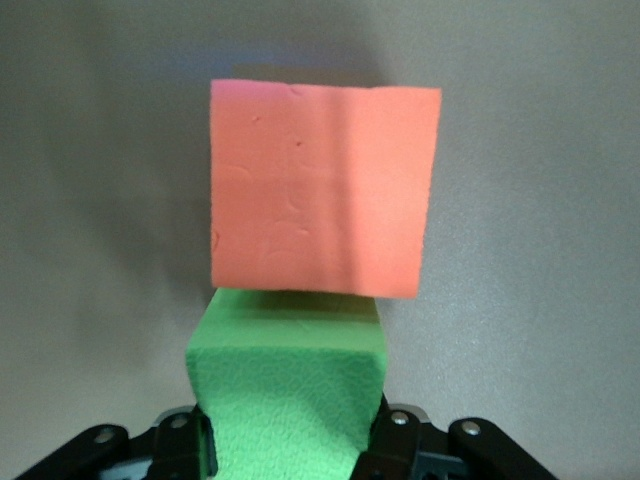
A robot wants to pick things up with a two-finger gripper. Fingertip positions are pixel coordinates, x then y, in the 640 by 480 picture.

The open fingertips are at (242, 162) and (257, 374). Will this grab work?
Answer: No

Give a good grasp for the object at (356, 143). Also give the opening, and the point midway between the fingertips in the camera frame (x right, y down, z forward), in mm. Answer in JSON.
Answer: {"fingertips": [[306, 294], [315, 58]], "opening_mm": 82, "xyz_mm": [-4, -20, 136]}

